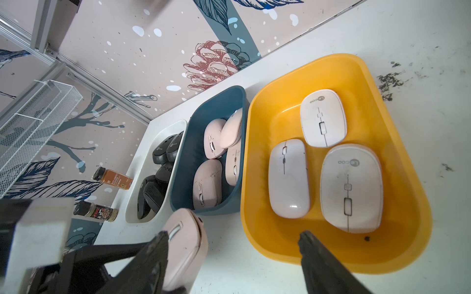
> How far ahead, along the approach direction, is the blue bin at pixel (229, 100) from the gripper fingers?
about 316 mm
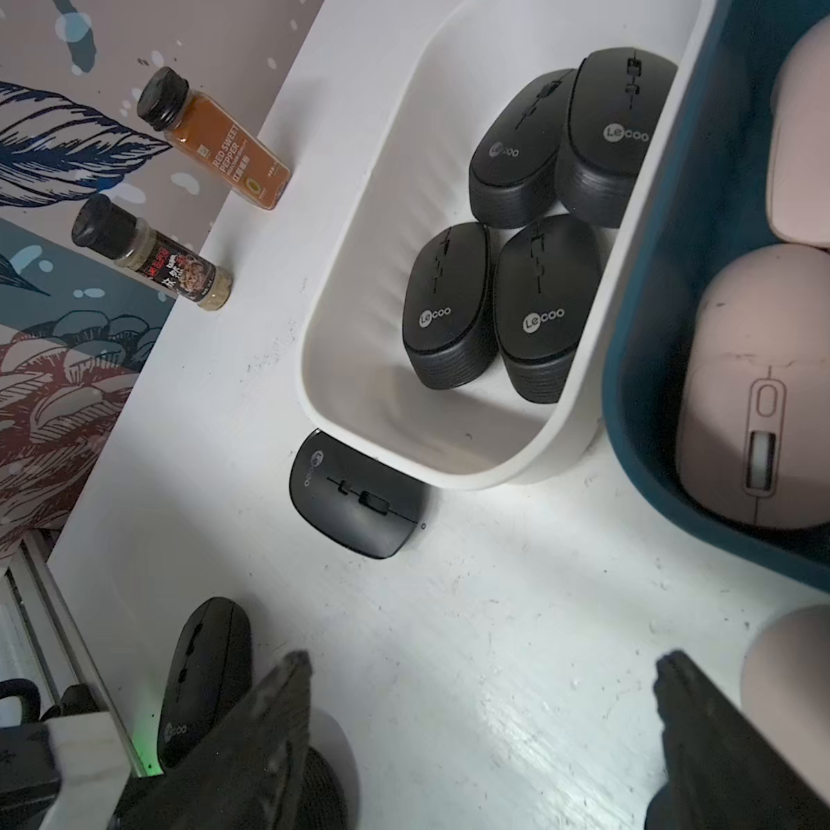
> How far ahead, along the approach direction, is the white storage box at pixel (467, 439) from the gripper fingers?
about 161 mm
